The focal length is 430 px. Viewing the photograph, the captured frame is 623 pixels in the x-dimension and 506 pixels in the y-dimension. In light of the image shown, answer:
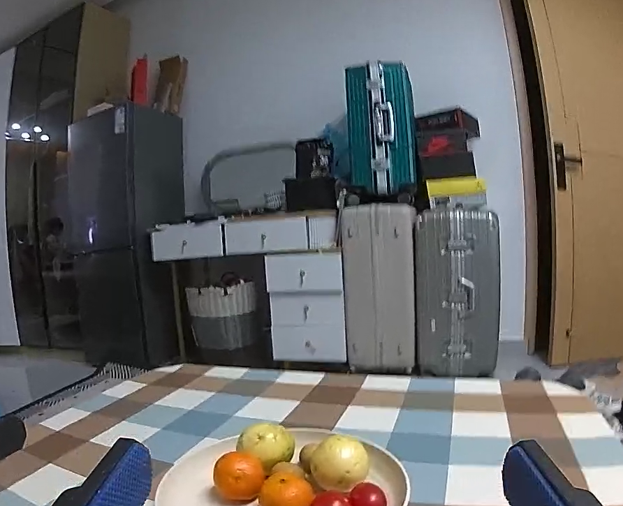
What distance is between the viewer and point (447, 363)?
1.922 m

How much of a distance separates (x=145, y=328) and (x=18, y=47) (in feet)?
10.351

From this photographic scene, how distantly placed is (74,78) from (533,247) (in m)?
3.567

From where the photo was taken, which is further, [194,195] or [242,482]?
[194,195]

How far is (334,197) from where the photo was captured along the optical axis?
2.211m

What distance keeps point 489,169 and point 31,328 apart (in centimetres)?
373.1

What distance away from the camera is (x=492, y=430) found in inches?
16.59

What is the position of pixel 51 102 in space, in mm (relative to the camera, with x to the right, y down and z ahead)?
(-2154, -1350, 2967)

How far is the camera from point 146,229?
2574mm

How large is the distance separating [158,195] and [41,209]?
1.214 metres

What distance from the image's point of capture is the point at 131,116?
2.472 m

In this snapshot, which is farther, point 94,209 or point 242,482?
point 94,209

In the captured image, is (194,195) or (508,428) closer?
(508,428)

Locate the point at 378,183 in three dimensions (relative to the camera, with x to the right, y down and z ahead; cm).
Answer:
(32.2, -34.7, 207.4)

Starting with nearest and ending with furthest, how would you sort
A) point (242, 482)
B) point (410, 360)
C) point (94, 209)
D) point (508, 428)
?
point (242, 482) → point (508, 428) → point (410, 360) → point (94, 209)

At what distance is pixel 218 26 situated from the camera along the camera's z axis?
2985 mm

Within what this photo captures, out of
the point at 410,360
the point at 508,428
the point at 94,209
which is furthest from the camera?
the point at 94,209

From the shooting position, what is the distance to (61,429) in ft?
1.508

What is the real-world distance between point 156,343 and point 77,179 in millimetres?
1289

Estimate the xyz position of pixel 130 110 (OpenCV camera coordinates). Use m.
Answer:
(-1.136, -0.942, 2.461)

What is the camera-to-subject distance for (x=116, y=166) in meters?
2.491

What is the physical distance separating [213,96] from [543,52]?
226.0 cm

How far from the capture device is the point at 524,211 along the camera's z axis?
246.2cm
